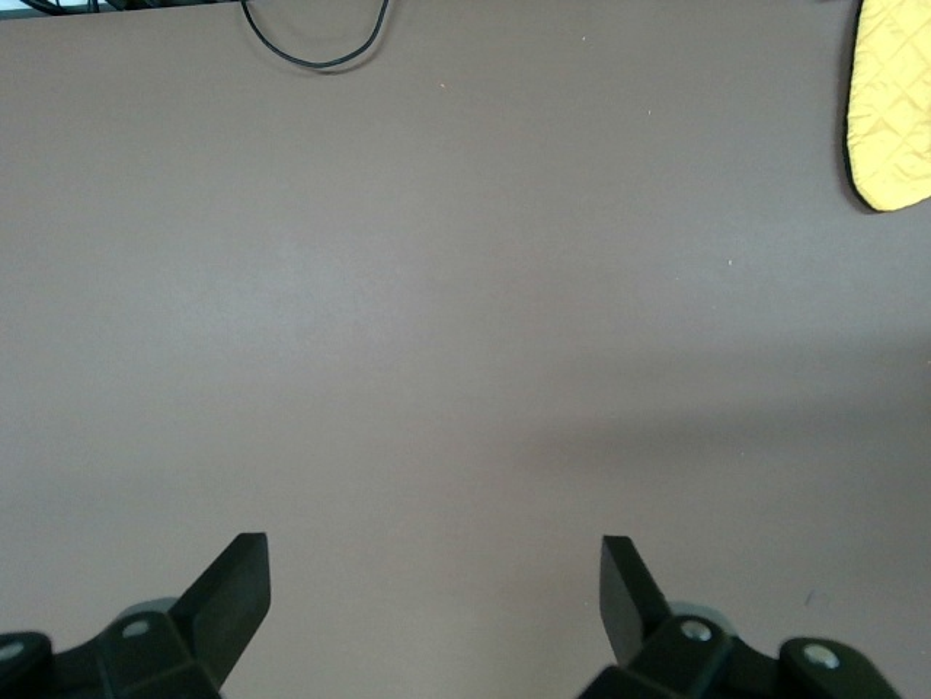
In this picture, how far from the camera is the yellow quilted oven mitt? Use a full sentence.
Relative to the camera, the yellow quilted oven mitt sits at a depth of 575 mm.

